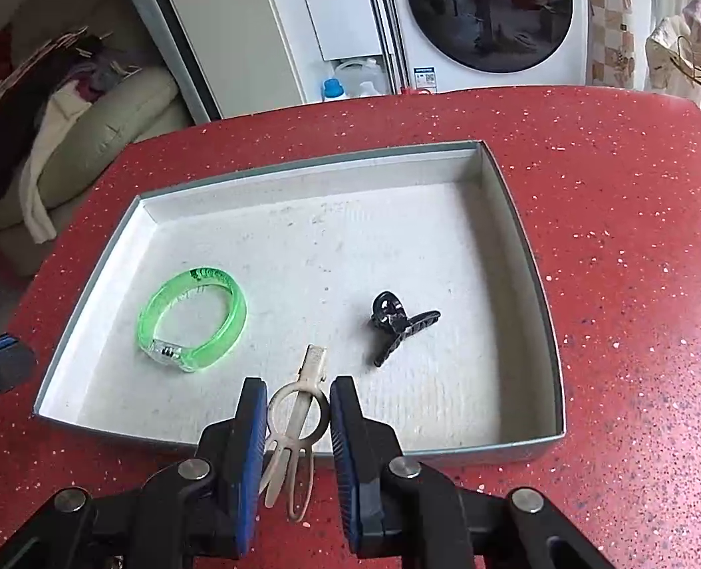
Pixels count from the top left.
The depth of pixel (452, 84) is 45.6 in.
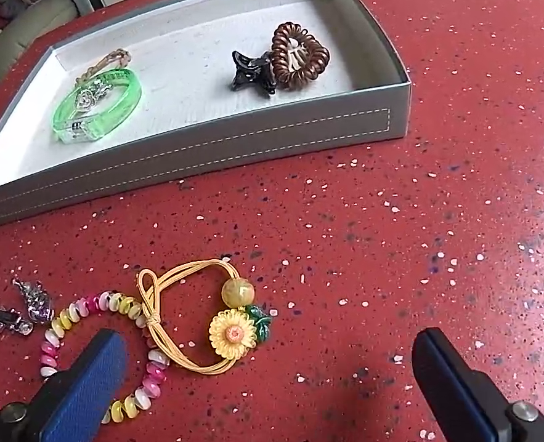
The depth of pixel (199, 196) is 7.8 in.
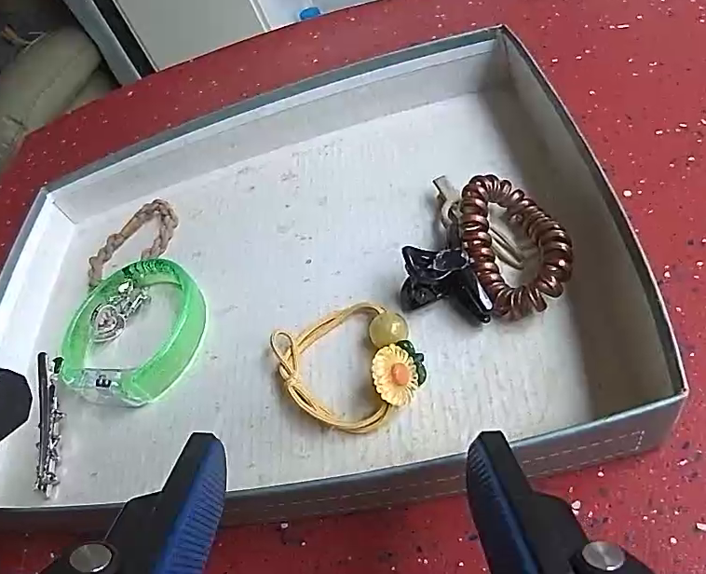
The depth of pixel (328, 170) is 11.0 in.
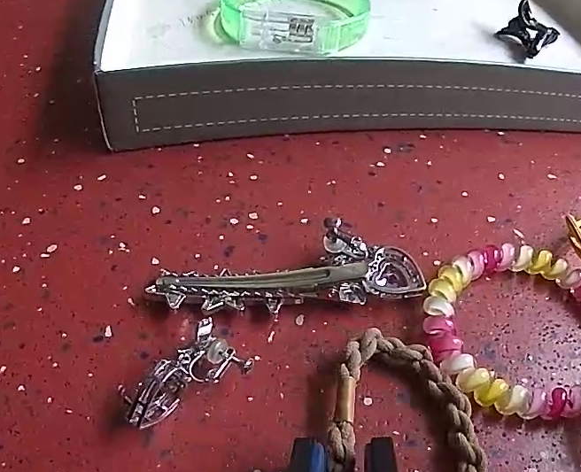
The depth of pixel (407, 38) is 10.4 in.
